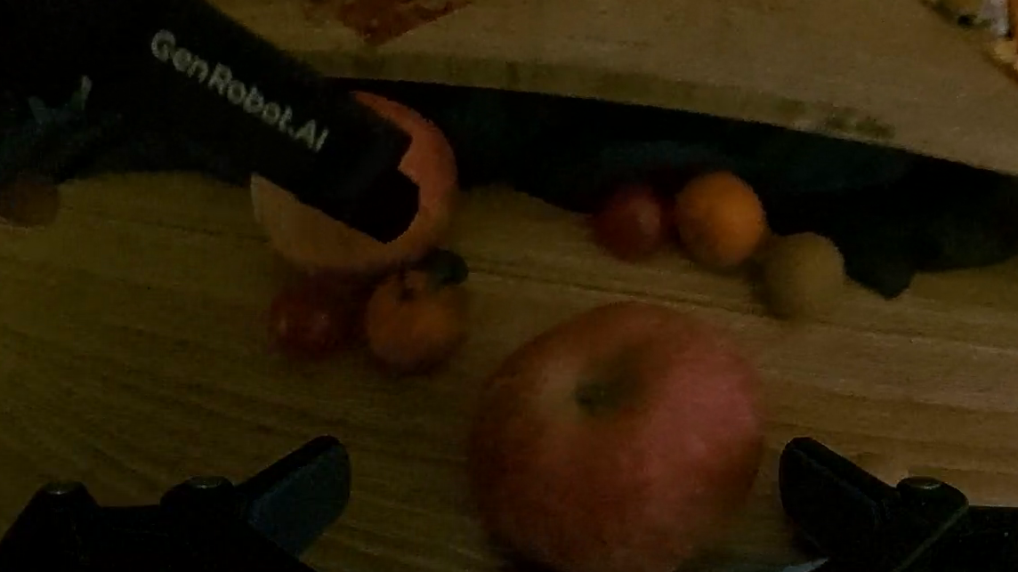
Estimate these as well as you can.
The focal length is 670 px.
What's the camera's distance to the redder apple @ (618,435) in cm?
Roughly 13.3 cm.

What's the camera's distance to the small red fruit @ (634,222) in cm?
Roughly 22.6 cm.

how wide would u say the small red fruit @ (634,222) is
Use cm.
2.6 cm or so.

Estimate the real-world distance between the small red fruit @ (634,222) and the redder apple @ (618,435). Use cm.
Around 10.7 cm.

